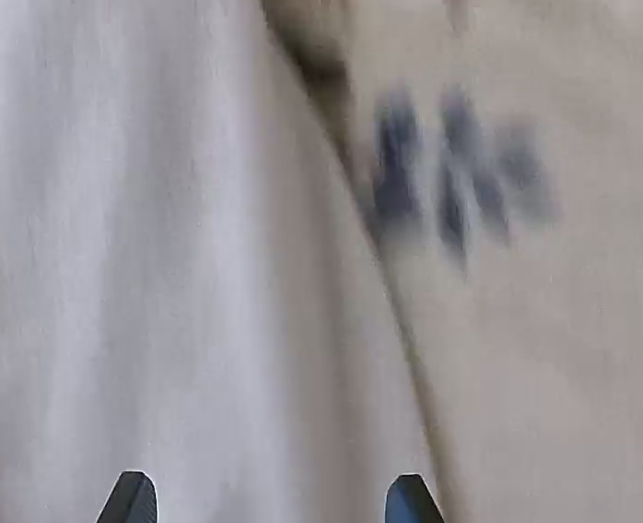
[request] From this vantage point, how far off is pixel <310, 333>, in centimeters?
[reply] about 15.4 centimetres
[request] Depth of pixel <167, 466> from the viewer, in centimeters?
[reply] about 16.2 centimetres
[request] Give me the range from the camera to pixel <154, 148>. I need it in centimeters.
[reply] about 16.8 centimetres
